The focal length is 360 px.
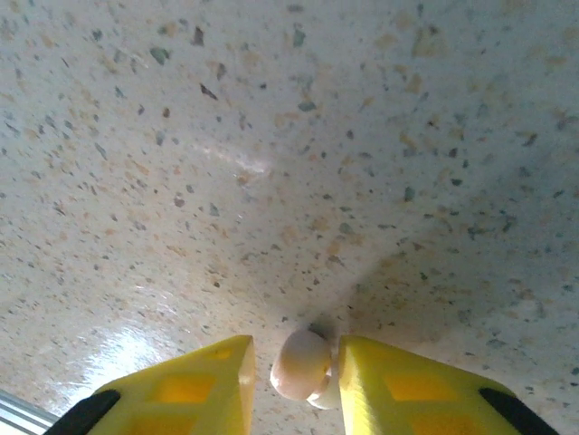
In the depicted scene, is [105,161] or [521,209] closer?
[521,209]

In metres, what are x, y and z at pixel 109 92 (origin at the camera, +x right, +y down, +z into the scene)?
(-0.041, -0.029, 0.079)

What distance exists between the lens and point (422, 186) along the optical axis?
0.07 metres

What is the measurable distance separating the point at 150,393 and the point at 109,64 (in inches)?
2.65

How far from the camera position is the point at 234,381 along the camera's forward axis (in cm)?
6.7

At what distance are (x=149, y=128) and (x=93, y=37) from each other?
2.1cm

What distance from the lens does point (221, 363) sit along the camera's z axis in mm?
73

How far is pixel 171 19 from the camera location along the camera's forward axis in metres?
0.07

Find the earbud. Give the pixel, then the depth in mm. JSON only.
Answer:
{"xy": [301, 361], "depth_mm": 90}

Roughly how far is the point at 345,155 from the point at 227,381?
1.92 inches

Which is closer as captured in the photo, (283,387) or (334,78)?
(334,78)

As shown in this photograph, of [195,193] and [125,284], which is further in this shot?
[125,284]

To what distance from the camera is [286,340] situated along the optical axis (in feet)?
0.32

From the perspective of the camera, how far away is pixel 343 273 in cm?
8.5

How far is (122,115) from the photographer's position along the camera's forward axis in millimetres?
81

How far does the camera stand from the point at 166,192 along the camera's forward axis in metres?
0.09

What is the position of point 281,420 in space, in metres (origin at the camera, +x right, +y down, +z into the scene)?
(-0.003, 0.075, 0.133)
